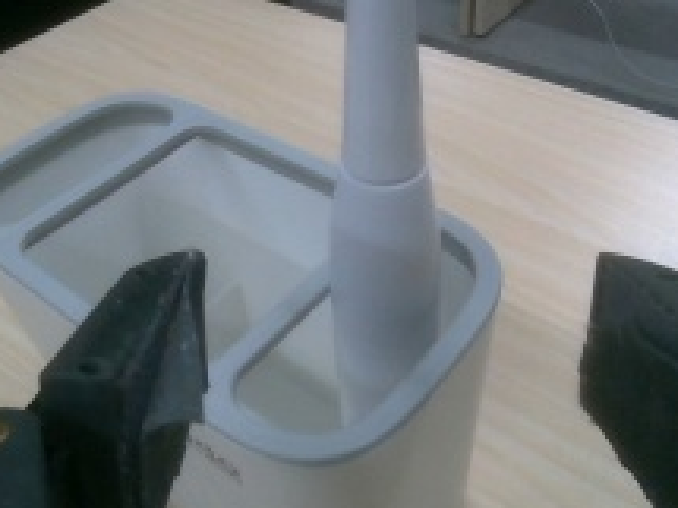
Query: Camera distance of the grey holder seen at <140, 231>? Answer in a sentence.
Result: Along the camera's viewing axis, the grey holder seen at <140, 231> is 22.8 centimeters out.
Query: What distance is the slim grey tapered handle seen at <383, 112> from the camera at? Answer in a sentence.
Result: The depth of the slim grey tapered handle seen at <383, 112> is 11.4 centimeters.
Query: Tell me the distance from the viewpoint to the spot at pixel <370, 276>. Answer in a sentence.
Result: Along the camera's viewing axis, the spot at pixel <370, 276> is 13.6 centimeters out.
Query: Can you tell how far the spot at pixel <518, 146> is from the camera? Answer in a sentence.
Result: By my estimate, the spot at pixel <518, 146> is 37.6 centimeters from the camera.
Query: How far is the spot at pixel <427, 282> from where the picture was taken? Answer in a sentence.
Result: The distance between the lens and the spot at pixel <427, 282> is 14.0 centimeters.
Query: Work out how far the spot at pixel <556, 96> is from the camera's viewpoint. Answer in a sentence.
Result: The spot at pixel <556, 96> appears at a camera distance of 41.1 centimeters.
